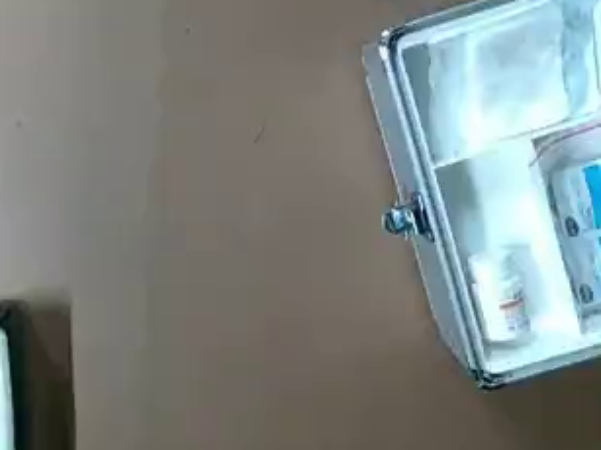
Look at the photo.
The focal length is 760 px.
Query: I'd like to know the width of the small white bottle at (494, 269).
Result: 3.3 cm.
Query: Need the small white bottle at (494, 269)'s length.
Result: 6.1 cm.
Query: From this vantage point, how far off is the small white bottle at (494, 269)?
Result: 50.6 cm.
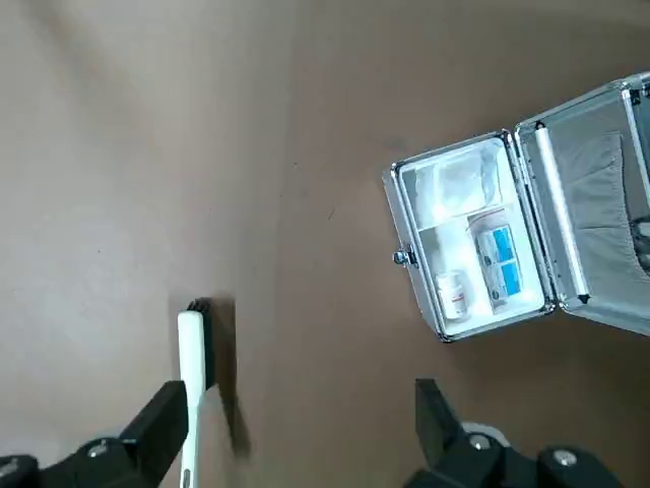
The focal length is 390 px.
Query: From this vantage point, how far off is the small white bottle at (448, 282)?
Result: 52.2 cm.
